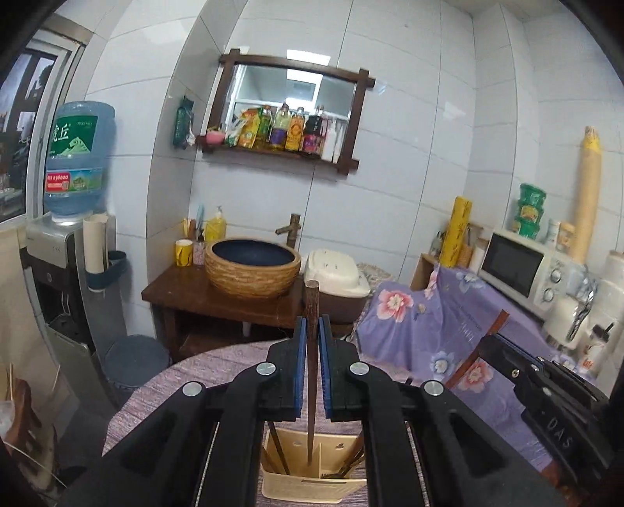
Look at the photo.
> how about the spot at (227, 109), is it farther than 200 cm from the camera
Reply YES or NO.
NO
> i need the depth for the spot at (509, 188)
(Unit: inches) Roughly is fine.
32 in or so.
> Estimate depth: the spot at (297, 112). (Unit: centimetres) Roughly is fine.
93 cm or so.
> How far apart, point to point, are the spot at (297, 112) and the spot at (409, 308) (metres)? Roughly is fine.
approx 0.96 m
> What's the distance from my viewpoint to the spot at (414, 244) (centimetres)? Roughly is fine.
It's about 126 cm away.
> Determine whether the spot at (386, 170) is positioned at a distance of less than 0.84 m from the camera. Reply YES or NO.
NO
